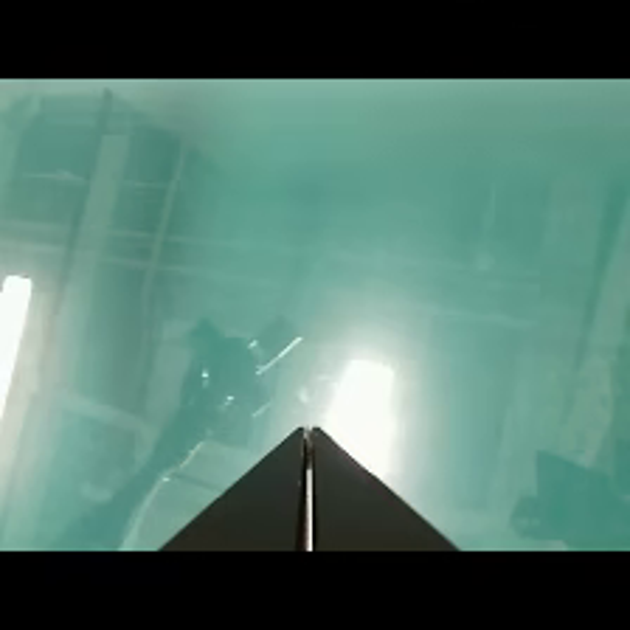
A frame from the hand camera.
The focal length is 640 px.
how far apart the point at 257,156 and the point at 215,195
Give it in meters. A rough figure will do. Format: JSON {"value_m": 0.04}
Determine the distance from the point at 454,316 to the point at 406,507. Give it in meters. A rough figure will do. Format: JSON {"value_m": 0.26}
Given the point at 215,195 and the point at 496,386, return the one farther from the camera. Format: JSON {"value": "point at 215,195"}
